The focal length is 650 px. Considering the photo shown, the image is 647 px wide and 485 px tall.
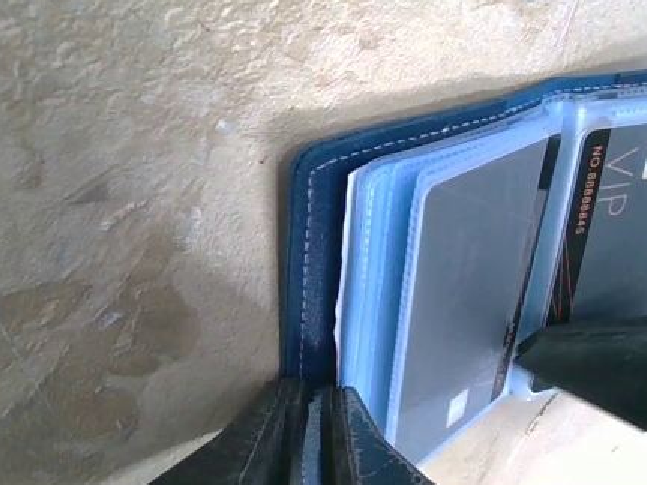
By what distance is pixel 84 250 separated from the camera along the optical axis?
107 mm

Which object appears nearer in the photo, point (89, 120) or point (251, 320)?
point (89, 120)

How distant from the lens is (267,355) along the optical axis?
142 mm

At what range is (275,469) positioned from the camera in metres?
0.099

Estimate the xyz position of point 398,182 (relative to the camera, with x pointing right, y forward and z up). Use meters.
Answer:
(0.015, 0.127, 0.012)

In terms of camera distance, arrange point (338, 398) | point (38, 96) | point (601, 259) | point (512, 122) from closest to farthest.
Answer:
point (38, 96), point (338, 398), point (512, 122), point (601, 259)

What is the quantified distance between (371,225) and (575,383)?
3.81 inches

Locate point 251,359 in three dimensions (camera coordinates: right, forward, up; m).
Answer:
(-0.016, 0.139, -0.025)

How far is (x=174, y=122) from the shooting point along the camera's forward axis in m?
0.108

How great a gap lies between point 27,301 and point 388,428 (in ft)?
0.293

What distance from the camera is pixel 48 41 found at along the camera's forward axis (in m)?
0.092

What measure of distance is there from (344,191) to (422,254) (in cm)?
2.4

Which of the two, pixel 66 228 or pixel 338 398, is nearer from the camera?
pixel 66 228

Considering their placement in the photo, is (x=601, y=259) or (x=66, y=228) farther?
(x=601, y=259)

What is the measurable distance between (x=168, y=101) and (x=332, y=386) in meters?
0.073

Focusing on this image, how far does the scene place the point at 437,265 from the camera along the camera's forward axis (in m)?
0.144

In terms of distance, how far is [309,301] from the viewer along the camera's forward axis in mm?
136

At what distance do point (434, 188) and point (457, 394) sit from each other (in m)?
0.068

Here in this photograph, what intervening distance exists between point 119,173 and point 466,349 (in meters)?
0.101

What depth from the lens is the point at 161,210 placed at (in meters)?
0.113

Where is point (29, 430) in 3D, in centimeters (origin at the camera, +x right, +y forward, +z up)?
(-5.2, 11.3, -3.3)

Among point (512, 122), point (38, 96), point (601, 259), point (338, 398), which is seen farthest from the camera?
point (601, 259)

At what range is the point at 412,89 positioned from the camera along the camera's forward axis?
0.137m
